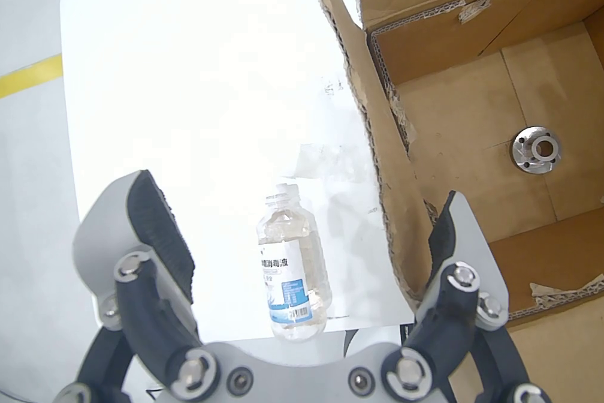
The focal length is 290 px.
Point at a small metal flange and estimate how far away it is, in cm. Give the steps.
Position in the image: (537, 149)
Opposite edges: (532, 127), (538, 174)
Apparent span = sqrt((538 - 532)**2 + (174 - 127)**2) = 47 px
True span ~ 5.6 cm
Distance from the camera = focal length * true span / apparent span = 290 * 5.6 / 47 = 34.6 cm
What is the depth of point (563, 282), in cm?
21.1
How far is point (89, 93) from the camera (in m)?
0.42
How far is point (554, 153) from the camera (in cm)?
31.1
